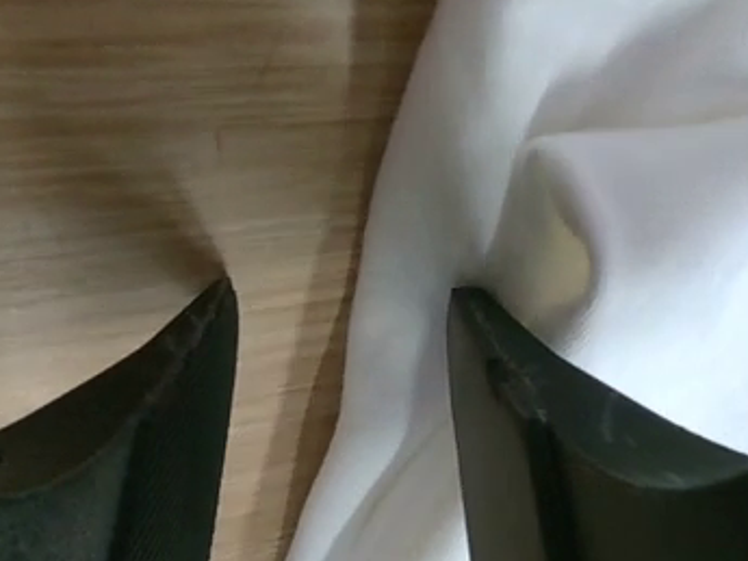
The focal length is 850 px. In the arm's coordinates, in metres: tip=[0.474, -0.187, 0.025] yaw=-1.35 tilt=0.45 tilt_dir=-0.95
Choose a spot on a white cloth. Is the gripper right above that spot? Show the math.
White cloth: pixel (738, 55)
Going straight down, the gripper lands at: (341, 283)
Offset right in the image ~ 0.064 m
Offset up in the image ~ 0.039 m
Image right, in the arm's axes = (cos(yaw), sin(yaw)) = (cos(-1.35), sin(-1.35)) = (0.219, -0.976)
Image up, in the arm's axes = (-sin(yaw), cos(yaw)) = (0.976, 0.219)
Move = offset right * image right + offset up * image up = 0.064 * (0.219, -0.976) + 0.039 * (0.976, 0.219) = (0.052, -0.054) m
Target = tip + move = (0.474, -0.187) + (0.052, -0.054) = (0.526, -0.241) m
Distance to move = sqrt(0.052**2 + (-0.054)**2) = 0.075 m
Lined up (within 0.02 m)? 0.075 >= 0.02, so no
